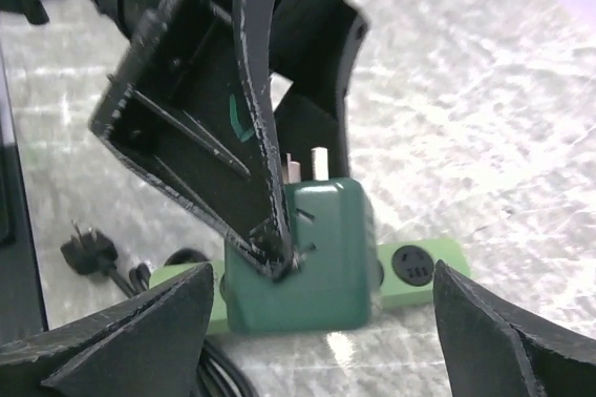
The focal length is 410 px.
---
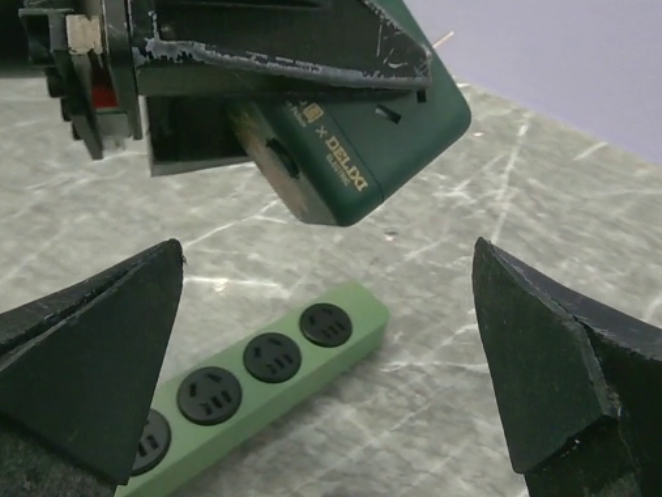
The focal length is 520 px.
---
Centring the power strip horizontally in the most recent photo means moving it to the right.
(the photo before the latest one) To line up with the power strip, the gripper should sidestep right.
